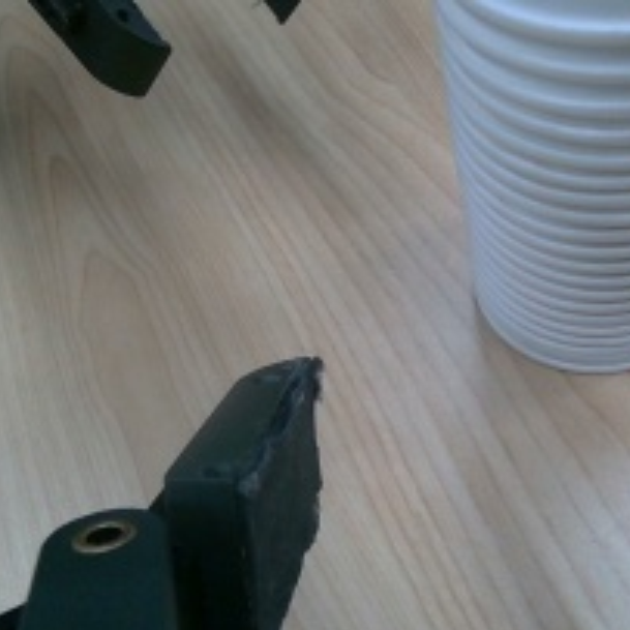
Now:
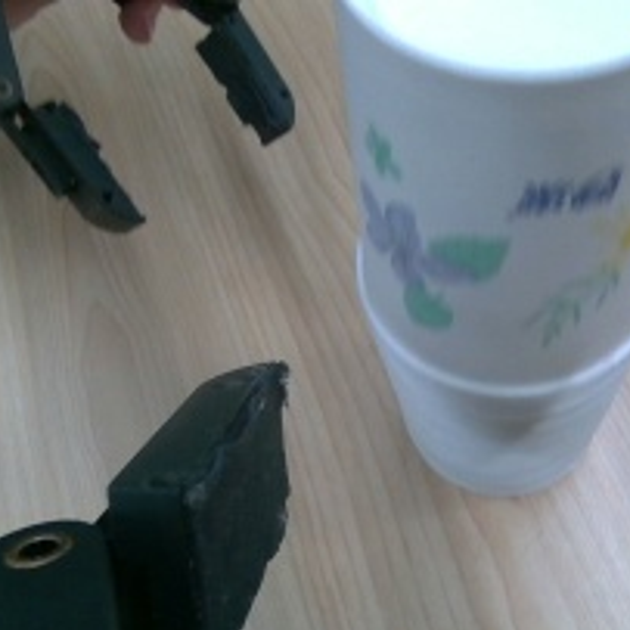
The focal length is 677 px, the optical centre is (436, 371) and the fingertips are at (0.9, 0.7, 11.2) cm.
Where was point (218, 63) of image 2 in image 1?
out of view
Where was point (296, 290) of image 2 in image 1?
[324, 198]
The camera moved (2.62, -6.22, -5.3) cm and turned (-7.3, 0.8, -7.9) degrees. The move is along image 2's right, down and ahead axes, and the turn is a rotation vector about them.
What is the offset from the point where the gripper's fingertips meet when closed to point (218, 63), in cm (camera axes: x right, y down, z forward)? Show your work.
Match in image 1: out of view, so can't triangulate
Depth ≈ 23.4 cm
Right of the camera = (x - centre x) × depth / focal length = (218 - 436) × 23.4 / 677 = -7.5 cm
Down from the camera = (y - centre y) × depth / focal length = (63 - 371) × 23.4 / 677 = -10.6 cm
Offset = (right, down, depth) - fingertips = (-7.5, -10.6, 23.4) - (0.9, 0.7, 11.2) = (-8.4, -11.3, 12.2) cm
Is that point where the fingertips would close? no
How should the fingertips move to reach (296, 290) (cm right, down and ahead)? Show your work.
Match in image 1: (324, 198)
Lens distortion: small
With the camera's turn undone = (324, 198) rotated by (7.3, -0.8, 7.9) degrees = (341, 87)
Shift in y = 87 - 290 = -203 px
Pixels from centre = 87 - 371 = -284 px
Depth = (focal length × move down - pixels from centre × move ahead) / shift = (677 × (-6.22) - (-284) × (-5.3)) / (-203) = (-4210.94 - 1505.2) / (-203) = -5716.14 / (-203) = 28.2 cm
Right of the camera = (x - centre x) × depth / focal length = (296 - 436) × 28.2 / 677 = -5.8 cm
Down from the camera = (y - centre y) × depth / focal length = (290 - 371) × 28.2 / 677 = -3.4 cm
Offset = (right, down, depth) - fingertips = (-5.8, -3.4, 28.2) - (0.9, 0.7, 11.2) = (-6.7, -4.1, 17.0) cm
Is that point where the fingertips would close? no
